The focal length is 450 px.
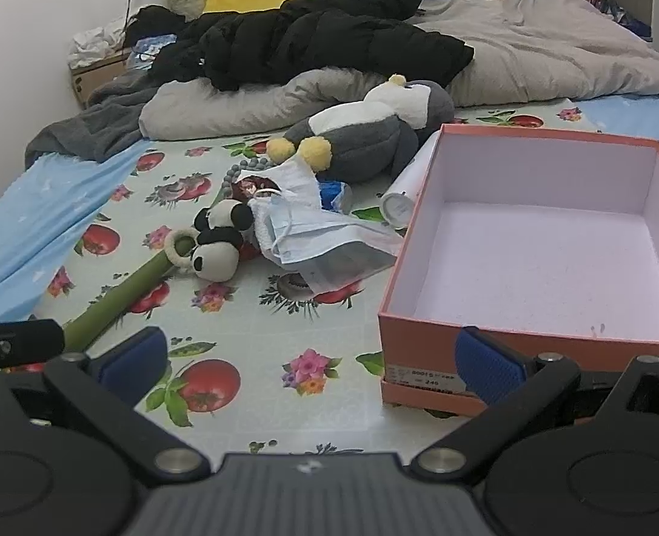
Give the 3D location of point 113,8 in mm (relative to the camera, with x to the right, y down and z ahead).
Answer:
(-1084, -1273, 1783)

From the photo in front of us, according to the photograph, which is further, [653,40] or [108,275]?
[653,40]

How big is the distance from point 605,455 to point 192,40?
1339 millimetres

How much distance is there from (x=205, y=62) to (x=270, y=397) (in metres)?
0.761

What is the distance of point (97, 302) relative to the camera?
1.733 ft

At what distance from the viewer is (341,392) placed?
0.421 metres

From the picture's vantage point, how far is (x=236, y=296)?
1.793 feet

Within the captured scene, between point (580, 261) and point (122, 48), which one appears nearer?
point (580, 261)

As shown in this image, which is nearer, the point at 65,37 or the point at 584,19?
the point at 584,19

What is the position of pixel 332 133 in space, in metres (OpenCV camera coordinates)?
(0.005, -0.189, 0.615)

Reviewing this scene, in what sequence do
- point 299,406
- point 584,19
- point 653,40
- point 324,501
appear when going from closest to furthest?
point 324,501
point 299,406
point 584,19
point 653,40

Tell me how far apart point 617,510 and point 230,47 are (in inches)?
39.48

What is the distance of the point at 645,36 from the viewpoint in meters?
1.449

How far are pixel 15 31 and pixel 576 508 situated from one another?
81.56 inches

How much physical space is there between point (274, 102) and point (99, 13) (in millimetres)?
1615

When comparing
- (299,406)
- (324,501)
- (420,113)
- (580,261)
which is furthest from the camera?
(420,113)

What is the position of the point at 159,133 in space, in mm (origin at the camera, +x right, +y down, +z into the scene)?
(-381, -295, 922)

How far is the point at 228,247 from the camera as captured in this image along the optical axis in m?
0.542

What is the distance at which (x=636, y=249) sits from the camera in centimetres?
47.8

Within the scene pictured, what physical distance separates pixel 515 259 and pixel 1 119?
1.810 m

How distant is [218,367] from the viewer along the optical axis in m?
0.465

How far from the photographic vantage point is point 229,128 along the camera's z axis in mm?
880

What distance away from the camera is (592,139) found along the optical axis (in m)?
0.490
